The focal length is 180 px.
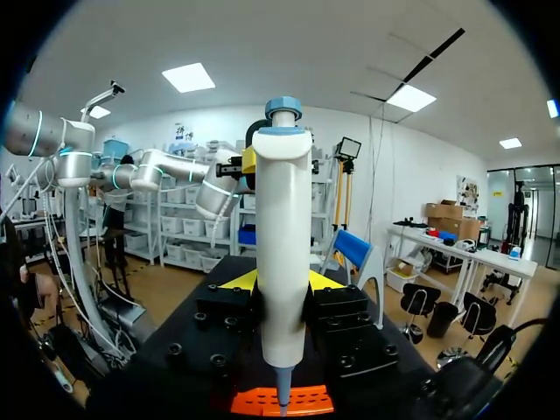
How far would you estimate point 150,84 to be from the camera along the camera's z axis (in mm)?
1700

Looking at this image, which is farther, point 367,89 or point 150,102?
point 150,102

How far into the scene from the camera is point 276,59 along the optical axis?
5.224 feet

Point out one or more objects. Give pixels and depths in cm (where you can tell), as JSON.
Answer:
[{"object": "orange tray", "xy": [308, 402]}, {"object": "white pipette", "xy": [284, 254], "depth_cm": 9.2}]

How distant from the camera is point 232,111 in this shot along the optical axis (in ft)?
8.80

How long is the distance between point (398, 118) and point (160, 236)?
4.29m

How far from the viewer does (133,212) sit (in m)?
2.64

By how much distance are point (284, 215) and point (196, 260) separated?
251.7cm

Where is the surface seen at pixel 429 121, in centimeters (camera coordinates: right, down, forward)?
(256.1, -146.6, 224.6)

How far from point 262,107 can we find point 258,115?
0.563 ft

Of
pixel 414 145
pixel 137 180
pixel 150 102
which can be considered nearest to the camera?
pixel 137 180

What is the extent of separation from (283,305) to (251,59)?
7.481ft

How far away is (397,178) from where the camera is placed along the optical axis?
2759 mm

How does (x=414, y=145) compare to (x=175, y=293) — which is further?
(x=414, y=145)

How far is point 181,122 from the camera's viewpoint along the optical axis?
2.67 meters

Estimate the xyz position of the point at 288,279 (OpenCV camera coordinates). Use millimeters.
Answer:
(2, 40, 94)

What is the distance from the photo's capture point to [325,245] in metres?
2.33

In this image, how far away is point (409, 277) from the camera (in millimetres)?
1806
